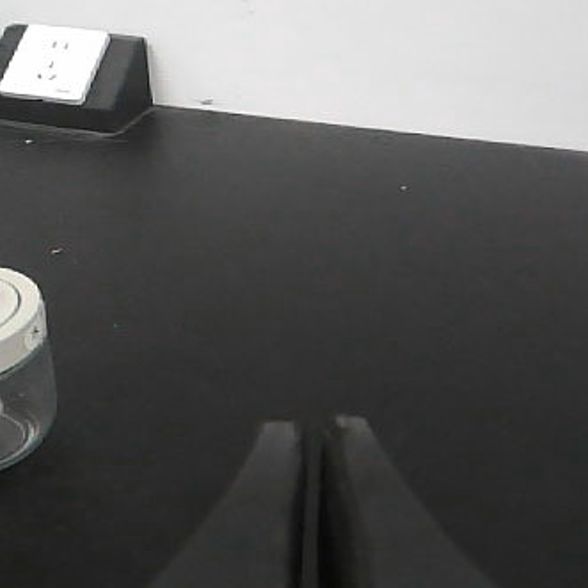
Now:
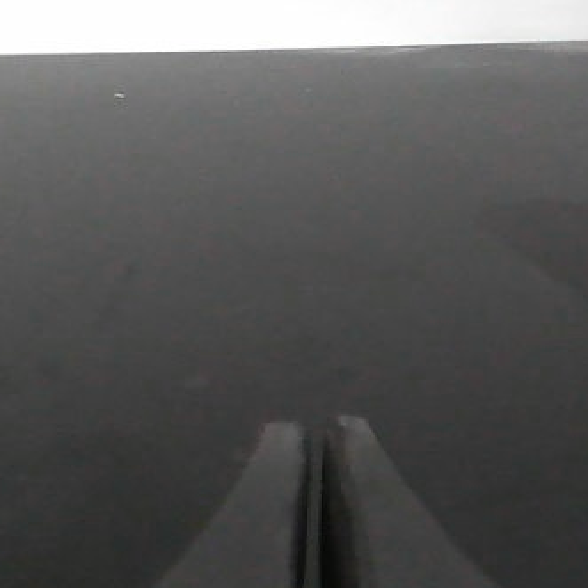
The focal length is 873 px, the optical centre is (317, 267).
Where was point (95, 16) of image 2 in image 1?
[390, 95]
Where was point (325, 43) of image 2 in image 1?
out of view
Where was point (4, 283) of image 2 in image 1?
[287, 405]
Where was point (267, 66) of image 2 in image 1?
[558, 171]
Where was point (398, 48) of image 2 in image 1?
out of view
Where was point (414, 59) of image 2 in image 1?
out of view
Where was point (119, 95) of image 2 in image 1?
[405, 186]
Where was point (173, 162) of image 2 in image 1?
[455, 282]
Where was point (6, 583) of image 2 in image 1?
out of view
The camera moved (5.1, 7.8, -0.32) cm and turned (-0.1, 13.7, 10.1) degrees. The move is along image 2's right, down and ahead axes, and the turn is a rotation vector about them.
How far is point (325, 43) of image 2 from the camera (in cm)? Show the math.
Match in image 1: out of view, so can't triangulate
Depth by eye ≈ 84.8 cm
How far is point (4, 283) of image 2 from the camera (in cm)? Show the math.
Match in image 1: (287, 405)
Lens distortion: small
Without the rotation = (287, 405) rotated by (0.1, -13.7, -10.1) degrees = (99, 430)
Parallax in y = 430 - 283 = 147 px
Pixels from centre = 430 - 267 = 163 px
Depth = (focal length · move down - pixels from centre · move ahead) / parallax = (873 · 7.8 - 163 · (-0.32)) / 147 = (6809.4 - (-52.16)) / 147 = 6861.56 / 147 = 46.7 cm
